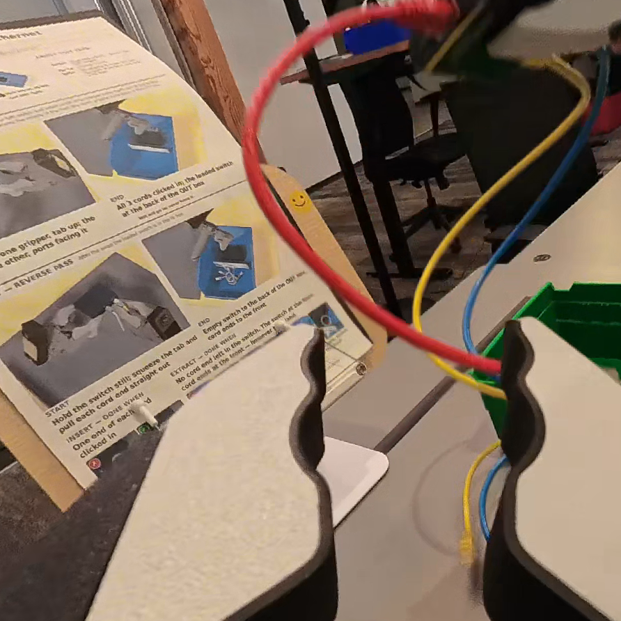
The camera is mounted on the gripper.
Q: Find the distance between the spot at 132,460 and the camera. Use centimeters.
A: 9.1 centimeters
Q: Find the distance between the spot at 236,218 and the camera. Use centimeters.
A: 55.6 centimeters
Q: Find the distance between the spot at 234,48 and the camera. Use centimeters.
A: 546.4 centimeters
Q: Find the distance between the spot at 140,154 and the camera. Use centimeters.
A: 54.0 centimeters
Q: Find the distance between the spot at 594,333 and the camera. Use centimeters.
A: 64.4 centimeters
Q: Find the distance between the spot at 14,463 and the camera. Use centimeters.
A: 275.3 centimeters
